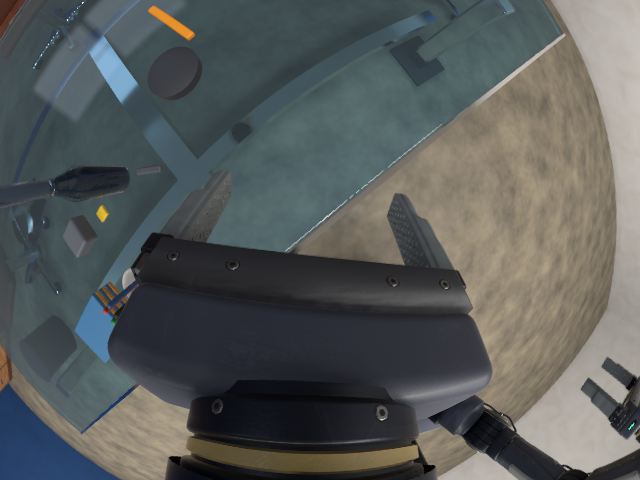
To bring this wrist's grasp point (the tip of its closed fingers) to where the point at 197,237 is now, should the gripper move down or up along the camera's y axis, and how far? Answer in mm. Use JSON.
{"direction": "down", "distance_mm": 30}

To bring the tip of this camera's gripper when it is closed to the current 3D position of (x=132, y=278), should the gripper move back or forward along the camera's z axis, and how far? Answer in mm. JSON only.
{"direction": "forward", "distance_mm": 216}

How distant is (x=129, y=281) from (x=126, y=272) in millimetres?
38

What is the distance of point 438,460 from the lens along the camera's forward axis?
250.3 cm

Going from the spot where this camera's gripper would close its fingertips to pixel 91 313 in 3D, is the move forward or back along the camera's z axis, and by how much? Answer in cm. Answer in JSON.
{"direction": "forward", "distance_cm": 20.1}

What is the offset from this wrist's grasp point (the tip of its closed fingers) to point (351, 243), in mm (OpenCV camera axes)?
(171, 50, 1120)

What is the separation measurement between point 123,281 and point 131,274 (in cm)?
2.7

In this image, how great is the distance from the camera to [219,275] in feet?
0.218

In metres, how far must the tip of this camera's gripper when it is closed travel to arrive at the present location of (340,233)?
1.103

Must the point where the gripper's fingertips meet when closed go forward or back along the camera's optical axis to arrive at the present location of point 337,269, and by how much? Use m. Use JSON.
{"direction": "back", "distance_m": 0.085}

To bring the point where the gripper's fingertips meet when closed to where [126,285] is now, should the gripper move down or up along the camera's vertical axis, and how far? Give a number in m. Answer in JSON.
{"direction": "down", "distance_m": 0.117}

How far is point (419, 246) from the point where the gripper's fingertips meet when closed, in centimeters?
7.9

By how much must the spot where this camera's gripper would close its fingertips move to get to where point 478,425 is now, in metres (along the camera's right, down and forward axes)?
(0.442, 0.542, 0.272)

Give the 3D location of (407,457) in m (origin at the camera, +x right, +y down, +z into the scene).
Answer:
(0.018, 0.045, 0.034)

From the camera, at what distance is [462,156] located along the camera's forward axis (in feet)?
4.049

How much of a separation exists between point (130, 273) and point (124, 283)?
0.024 meters

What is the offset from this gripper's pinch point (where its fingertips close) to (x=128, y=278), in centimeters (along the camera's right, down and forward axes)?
(-35.8, 10.5, 20.0)

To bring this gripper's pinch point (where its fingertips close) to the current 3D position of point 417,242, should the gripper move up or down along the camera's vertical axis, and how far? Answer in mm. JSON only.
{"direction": "down", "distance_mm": 33}

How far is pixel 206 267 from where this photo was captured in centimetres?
6.8

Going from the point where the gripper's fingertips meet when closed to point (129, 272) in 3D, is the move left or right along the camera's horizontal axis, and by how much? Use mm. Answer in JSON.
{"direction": "left", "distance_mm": 350}
